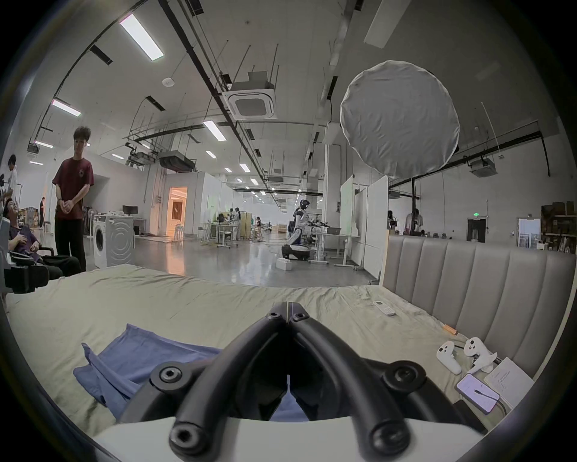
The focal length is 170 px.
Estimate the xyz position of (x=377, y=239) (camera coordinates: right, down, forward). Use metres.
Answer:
(1.550, 0.140, 2.737)

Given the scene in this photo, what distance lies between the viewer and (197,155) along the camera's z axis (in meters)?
6.668

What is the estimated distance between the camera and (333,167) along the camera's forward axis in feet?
19.607

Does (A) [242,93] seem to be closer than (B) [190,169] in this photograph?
Yes

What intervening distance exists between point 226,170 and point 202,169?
1.181 metres

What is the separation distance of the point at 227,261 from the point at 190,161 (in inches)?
214.59

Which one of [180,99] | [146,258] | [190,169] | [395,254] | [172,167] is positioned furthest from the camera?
[190,169]

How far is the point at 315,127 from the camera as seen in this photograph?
4.994 m

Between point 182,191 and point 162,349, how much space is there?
803.8 centimetres

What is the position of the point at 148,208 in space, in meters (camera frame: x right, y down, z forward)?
(-6.026, -0.974, 5.681)

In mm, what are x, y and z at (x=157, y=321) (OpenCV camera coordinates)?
(-477, 327, 444)

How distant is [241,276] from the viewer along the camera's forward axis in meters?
2.701

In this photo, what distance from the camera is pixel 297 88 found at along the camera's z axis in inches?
160.12

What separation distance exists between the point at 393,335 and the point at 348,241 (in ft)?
12.874

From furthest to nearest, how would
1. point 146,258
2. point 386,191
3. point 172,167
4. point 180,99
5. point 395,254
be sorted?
point 172,167 → point 180,99 → point 146,258 → point 386,191 → point 395,254

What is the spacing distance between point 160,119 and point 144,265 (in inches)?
235.79

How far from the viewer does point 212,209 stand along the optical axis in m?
7.322

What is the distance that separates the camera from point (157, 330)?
0.396m

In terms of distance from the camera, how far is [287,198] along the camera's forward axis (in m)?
7.762

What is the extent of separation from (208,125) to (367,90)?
4.403 m

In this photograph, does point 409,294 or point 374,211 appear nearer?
point 409,294

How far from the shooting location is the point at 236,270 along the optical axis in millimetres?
3032
